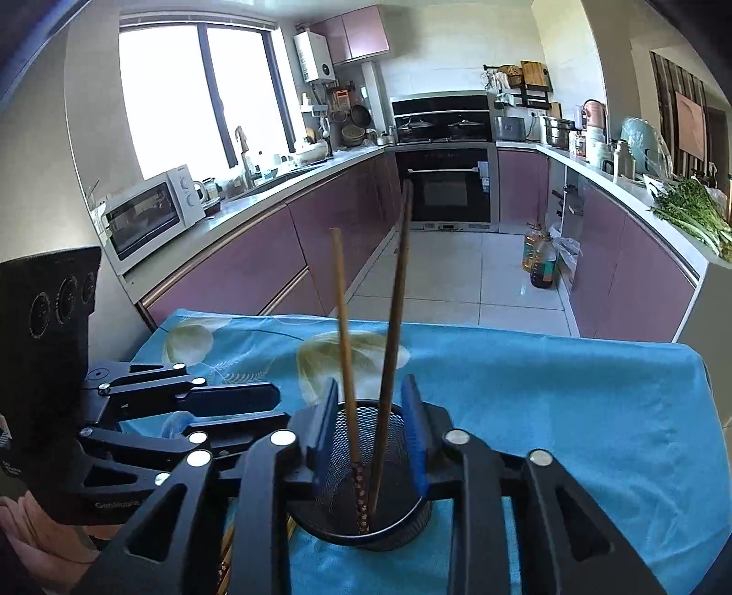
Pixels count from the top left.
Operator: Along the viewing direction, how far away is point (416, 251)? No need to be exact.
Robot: Estimated at 83 inches.
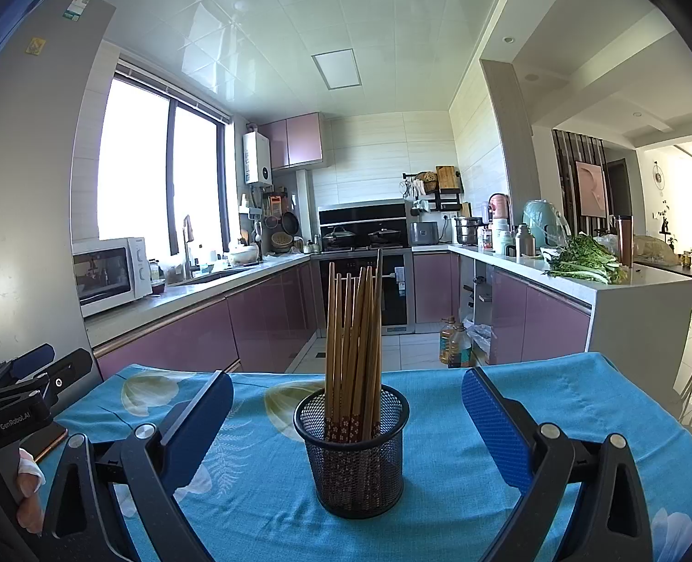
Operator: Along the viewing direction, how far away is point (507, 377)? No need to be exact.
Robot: Estimated at 13 inches.
